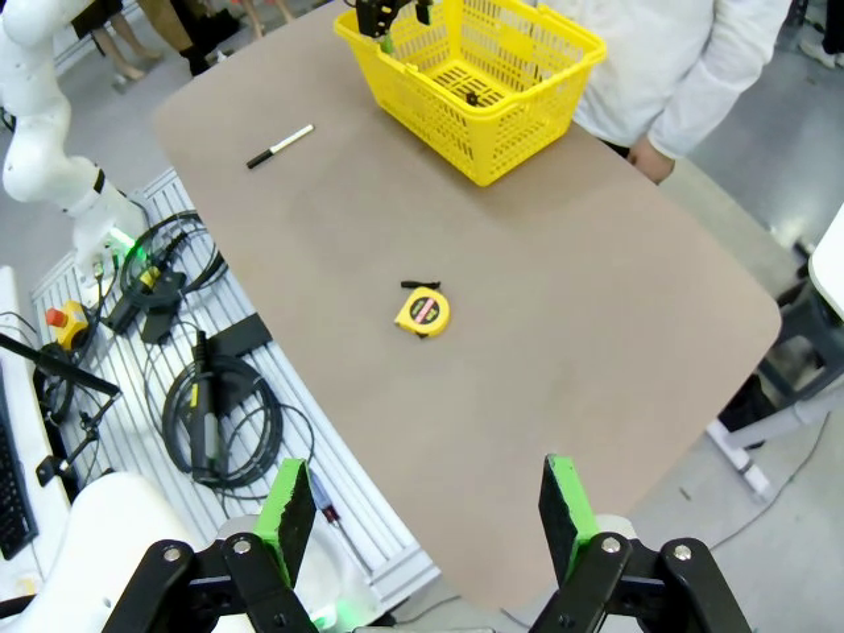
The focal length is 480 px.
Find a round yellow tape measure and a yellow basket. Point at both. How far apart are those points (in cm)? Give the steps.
Round yellow tape measure: at (423, 315), depth ≈ 62.3 cm
Yellow basket: at (511, 58), depth ≈ 71.5 cm
Difference in the image plane ≈ 46.7 cm
Depth difference = 71.5 - 62.3 = 9.2 cm
Total distance = √(difference in the image plane² + depth difference²) = √(46.7² + 9.2²) = 47.6 cm
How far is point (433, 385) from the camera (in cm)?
60.4
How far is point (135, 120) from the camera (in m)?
2.491
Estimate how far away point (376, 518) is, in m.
0.696
